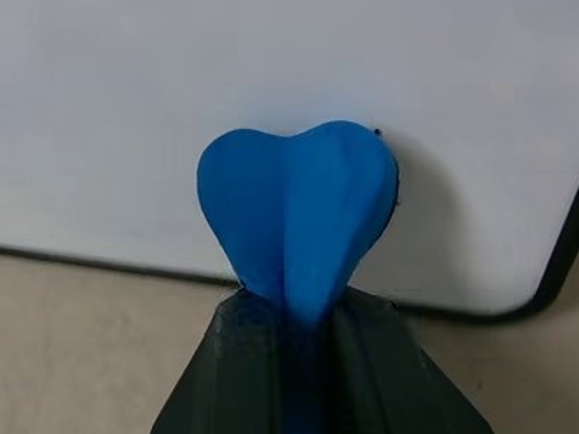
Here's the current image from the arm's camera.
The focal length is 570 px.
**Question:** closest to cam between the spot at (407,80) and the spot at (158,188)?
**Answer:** spot at (407,80)

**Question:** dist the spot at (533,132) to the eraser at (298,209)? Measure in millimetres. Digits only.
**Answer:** 42

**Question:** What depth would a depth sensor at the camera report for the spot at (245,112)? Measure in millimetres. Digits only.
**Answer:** 107

